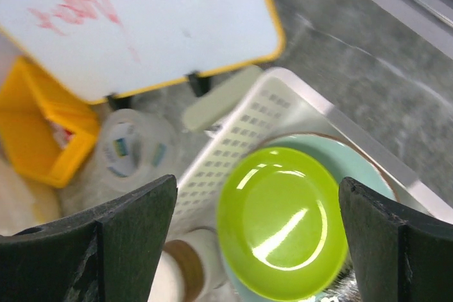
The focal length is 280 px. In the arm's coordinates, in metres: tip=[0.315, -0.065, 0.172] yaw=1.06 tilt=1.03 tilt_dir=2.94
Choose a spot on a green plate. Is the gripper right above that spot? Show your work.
Green plate: pixel (280, 228)
Spot straight below the gripper: (323, 177)
Gap right in the picture ≈ -0.050 m
Gap up in the picture ≈ -0.054 m
Picture right, in the arm's axes = (cos(yaw), sin(yaw)) = (cos(1.06), sin(1.06)) = (0.489, 0.872)
Picture up, in the arm's axes = (-sin(yaw), cos(yaw)) = (-0.872, 0.489)
Move = gap right * picture right + gap up * picture up = -0.050 * (0.489, 0.872) + (-0.054) * (-0.872, 0.489) = (0.023, -0.070) m
Target = tip + move = (0.315, -0.065) + (0.023, -0.070) = (0.338, -0.135) m
Distance to move = sqrt(0.023^2 + (-0.070)^2) = 0.074 m
Lined up (within 0.02 m)? 0.074 >= 0.02, so no
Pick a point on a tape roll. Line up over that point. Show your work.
Tape roll: pixel (129, 152)
Spot straight below the gripper: (323, 177)
Gap right in the picture ≈ -0.303 m
Gap up in the picture ≈ 0.033 m
Picture right, in the arm's axes = (cos(yaw), sin(yaw)) = (cos(1.06), sin(1.06)) = (0.489, 0.872)
Picture up, in the arm's axes = (-sin(yaw), cos(yaw)) = (-0.872, 0.489)
Move = gap right * picture right + gap up * picture up = -0.303 * (0.489, 0.872) + 0.033 * (-0.872, 0.489) = (-0.177, -0.248) m
Target = tip + move = (0.315, -0.065) + (-0.177, -0.248) = (0.138, -0.313) m
Distance to move = sqrt((-0.177)^2 + (-0.248)^2) = 0.305 m
Lined up before the move (within 0.02 m)? 0.305 >= 0.02, so no
